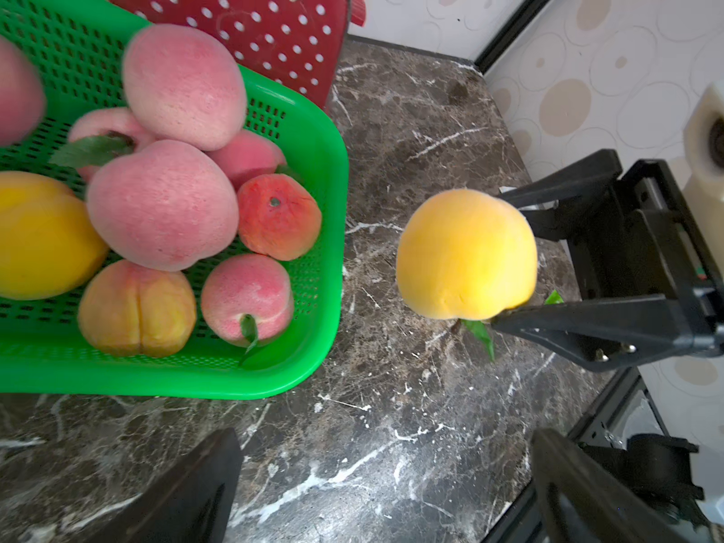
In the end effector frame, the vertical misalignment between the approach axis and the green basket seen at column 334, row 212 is 5 mm up.
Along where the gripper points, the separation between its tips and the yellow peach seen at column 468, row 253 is 72 mm.
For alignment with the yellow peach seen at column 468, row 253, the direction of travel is right.
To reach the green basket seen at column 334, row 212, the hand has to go left.
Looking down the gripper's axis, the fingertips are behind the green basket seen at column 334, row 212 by 216 mm.
